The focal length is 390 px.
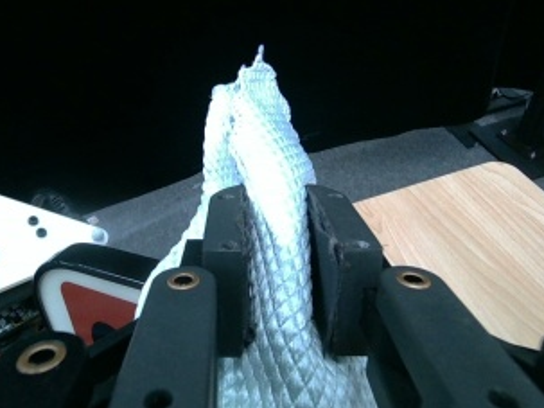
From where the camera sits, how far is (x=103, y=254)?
0.149 metres

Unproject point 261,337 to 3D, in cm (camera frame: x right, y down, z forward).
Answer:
(-0.2, 2.9, 8.4)

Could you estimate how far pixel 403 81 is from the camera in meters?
1.198

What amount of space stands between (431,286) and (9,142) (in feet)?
4.200

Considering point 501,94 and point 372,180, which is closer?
point 372,180

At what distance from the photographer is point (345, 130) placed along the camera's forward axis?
1292mm

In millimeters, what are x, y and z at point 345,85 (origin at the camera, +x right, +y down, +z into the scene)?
(217, -353, 1174)

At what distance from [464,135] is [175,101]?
108.7cm

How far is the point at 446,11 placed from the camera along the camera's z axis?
1.063m

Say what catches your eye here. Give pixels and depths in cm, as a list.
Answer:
- cloth [259, 130]: 11.6 cm

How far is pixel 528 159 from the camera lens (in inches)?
54.18

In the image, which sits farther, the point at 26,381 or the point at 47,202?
the point at 47,202

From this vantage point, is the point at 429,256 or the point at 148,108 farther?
the point at 148,108

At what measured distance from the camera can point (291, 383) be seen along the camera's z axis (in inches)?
3.17

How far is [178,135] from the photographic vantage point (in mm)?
1187

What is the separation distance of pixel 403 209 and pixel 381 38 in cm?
77.2

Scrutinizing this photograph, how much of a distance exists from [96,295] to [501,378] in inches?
5.24

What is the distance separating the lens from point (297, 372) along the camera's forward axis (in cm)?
8.1
